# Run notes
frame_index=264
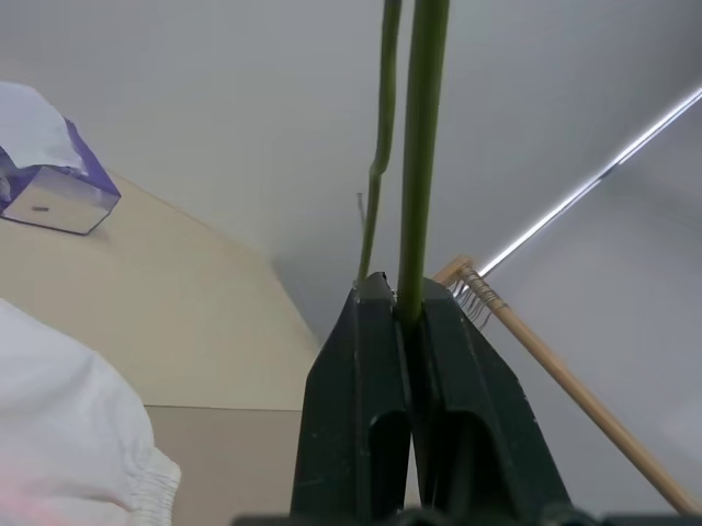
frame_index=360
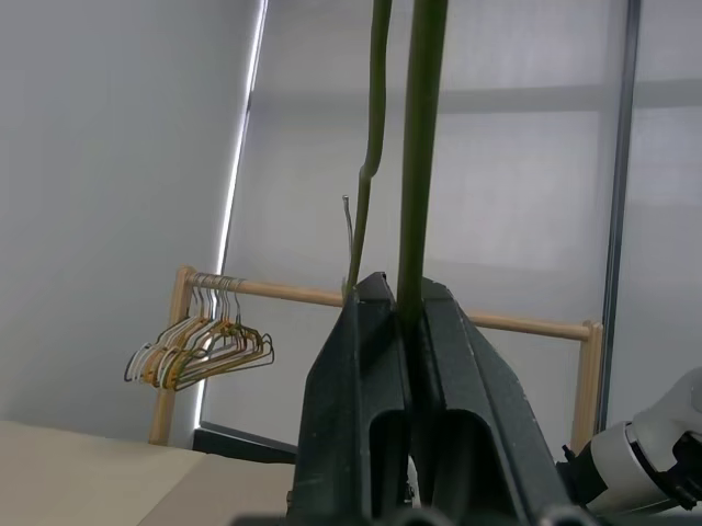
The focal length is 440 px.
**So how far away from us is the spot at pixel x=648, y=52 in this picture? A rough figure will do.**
107 cm or so.

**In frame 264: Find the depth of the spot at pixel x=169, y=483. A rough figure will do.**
30 cm from the camera.

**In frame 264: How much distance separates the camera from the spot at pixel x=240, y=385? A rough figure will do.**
49 cm.

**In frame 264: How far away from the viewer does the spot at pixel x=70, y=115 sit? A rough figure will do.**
Looks like 49 cm.

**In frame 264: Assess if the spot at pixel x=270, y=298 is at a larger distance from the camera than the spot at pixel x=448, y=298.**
Yes

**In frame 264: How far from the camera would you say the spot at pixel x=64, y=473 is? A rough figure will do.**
I'd say 24 cm.

